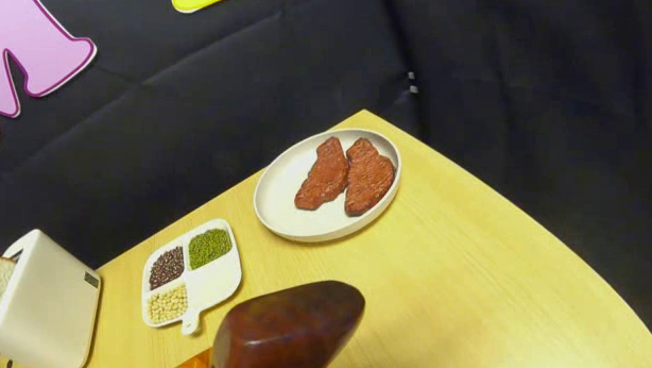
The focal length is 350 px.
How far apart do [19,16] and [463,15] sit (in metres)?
0.858

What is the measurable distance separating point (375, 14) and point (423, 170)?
528 millimetres

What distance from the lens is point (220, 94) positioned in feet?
2.014

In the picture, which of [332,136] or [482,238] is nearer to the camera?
[482,238]

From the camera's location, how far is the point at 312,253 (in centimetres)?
38.8

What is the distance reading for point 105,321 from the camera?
0.397 metres

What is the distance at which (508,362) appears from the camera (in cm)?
21.7

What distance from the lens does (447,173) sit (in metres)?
0.411

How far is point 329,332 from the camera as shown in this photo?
0.067m

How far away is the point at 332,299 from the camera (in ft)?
0.243

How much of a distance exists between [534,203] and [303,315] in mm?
918

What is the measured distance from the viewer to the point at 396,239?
36.4cm

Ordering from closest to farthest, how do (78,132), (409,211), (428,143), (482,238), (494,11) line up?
(482,238) < (409,211) < (78,132) < (494,11) < (428,143)

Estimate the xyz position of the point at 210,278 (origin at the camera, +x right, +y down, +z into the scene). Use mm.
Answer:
(-140, 134, 393)

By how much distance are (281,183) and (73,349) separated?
1.367ft

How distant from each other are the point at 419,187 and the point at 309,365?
0.367 meters

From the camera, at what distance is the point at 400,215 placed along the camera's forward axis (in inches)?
15.26

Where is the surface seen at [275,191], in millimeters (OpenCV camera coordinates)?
(-73, 13, 492)

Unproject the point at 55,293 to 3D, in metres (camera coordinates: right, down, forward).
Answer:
(-0.375, 0.177, 0.349)

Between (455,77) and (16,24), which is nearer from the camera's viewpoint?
(16,24)

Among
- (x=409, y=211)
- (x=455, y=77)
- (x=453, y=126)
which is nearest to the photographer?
(x=409, y=211)

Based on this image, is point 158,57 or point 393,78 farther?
point 393,78

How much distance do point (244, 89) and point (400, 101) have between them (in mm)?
428
